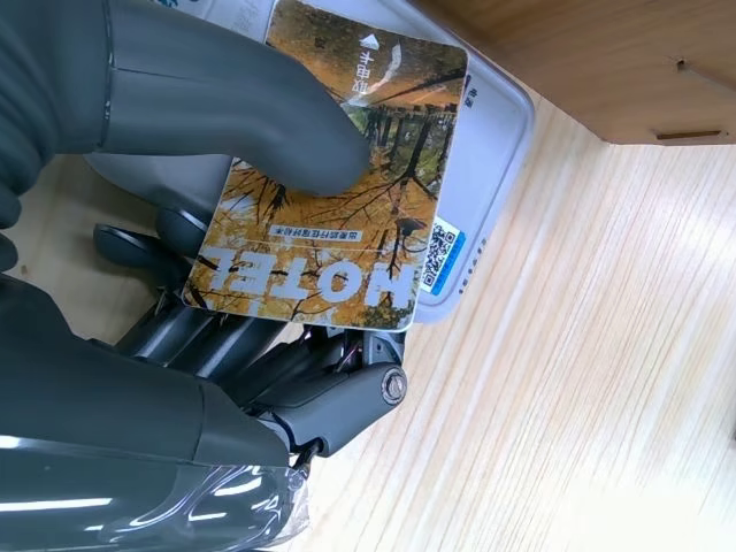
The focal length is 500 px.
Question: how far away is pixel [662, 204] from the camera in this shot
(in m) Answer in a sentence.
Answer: In camera coordinates, pixel [662, 204] has a depth of 0.285 metres.

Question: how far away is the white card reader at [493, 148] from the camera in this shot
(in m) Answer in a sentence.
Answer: In camera coordinates, the white card reader at [493, 148] has a depth of 0.176 metres.

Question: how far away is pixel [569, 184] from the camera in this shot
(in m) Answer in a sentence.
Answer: In camera coordinates, pixel [569, 184] has a depth of 0.246 metres.

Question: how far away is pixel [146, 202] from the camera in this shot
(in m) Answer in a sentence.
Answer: In camera coordinates, pixel [146, 202] has a depth of 0.161 metres.

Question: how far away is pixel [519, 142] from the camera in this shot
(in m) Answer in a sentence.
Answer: In camera coordinates, pixel [519, 142] has a depth of 0.180 metres.

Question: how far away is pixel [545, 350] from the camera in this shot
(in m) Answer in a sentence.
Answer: In camera coordinates, pixel [545, 350] has a depth of 0.257 metres.

